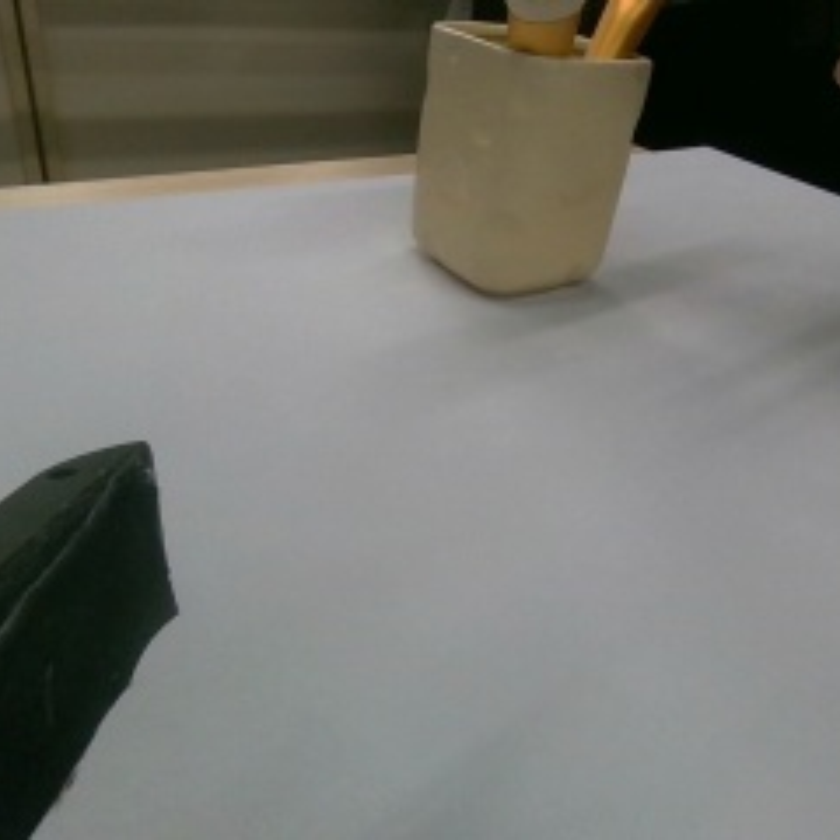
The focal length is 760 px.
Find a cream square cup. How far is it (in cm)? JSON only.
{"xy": [530, 117], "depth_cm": 31.3}
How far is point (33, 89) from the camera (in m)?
1.28
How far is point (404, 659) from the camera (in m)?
0.19
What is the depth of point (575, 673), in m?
0.19
